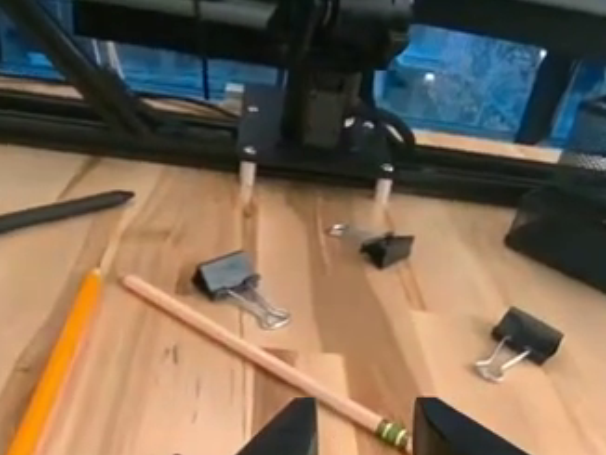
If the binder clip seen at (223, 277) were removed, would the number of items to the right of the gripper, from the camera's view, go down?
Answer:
no
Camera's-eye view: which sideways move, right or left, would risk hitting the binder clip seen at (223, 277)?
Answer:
left
